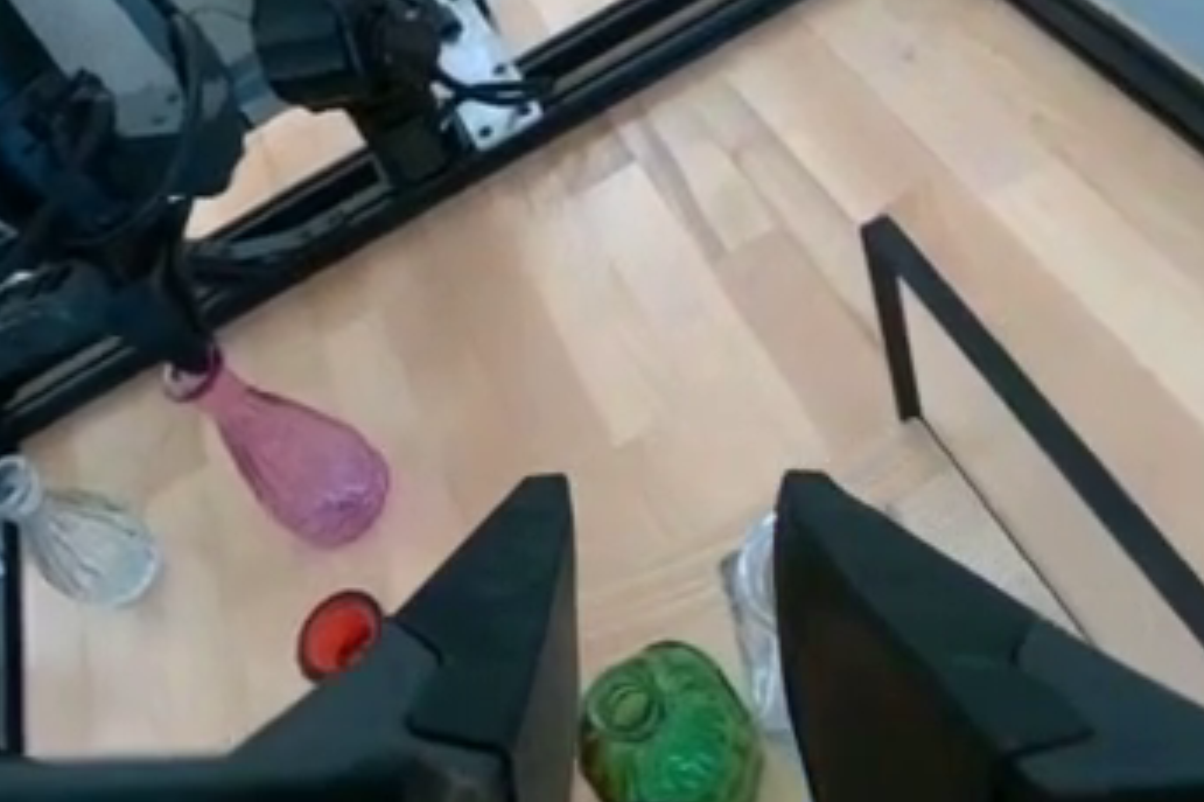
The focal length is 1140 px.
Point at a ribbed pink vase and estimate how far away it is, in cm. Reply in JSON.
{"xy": [313, 467], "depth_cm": 60.5}
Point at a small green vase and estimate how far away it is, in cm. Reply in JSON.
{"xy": [670, 733], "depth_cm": 40.0}
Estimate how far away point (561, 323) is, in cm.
67.0
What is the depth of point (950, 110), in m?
0.66
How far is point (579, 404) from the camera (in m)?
0.63
